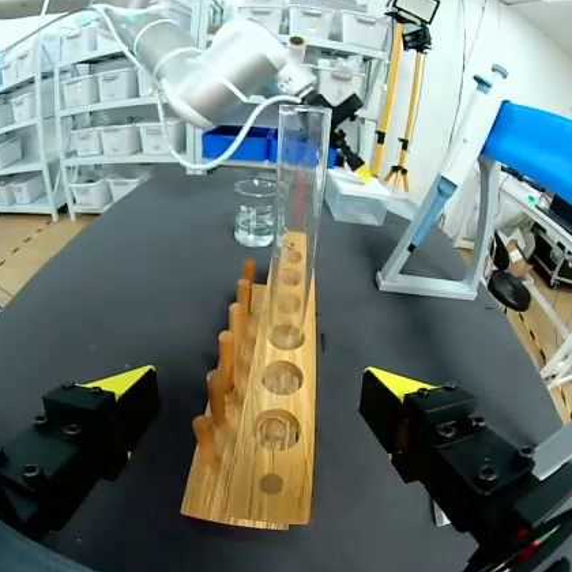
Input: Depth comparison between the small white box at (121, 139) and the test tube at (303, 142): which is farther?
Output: The small white box, it's more distant.
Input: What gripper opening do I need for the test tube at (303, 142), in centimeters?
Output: About 1.8 centimeters across.
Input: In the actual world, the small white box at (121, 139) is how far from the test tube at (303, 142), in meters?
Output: That's roughly 2.070 meters.
